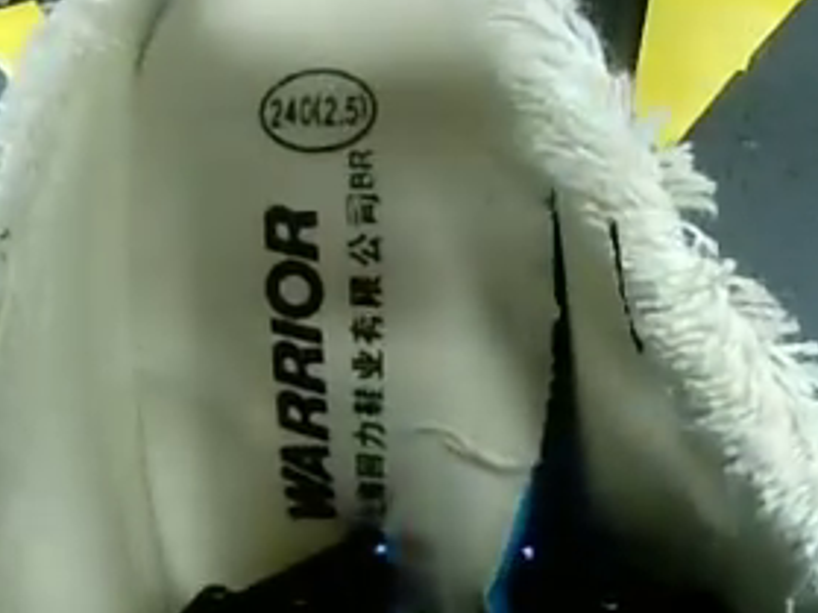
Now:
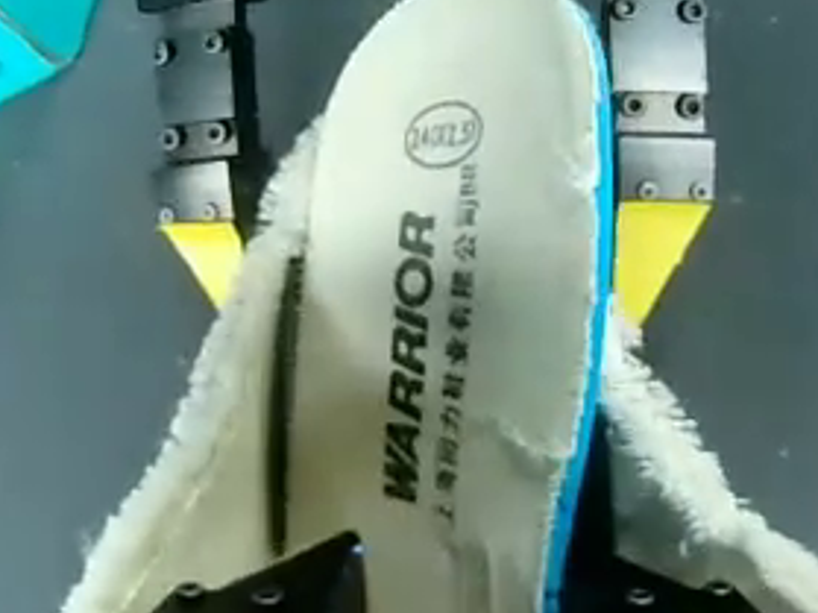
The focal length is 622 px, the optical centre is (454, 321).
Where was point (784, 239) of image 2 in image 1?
out of view
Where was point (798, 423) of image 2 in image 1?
out of view
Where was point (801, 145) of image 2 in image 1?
out of view
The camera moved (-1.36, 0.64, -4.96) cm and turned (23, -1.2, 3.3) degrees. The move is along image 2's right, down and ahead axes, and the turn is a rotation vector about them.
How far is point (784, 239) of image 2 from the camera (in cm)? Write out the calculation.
Match in image 1: out of view, so can't triangulate
Depth by eye ≈ 15.0 cm
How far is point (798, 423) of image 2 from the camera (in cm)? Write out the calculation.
Match in image 1: out of view, so can't triangulate
Depth by eye ≈ 14.1 cm
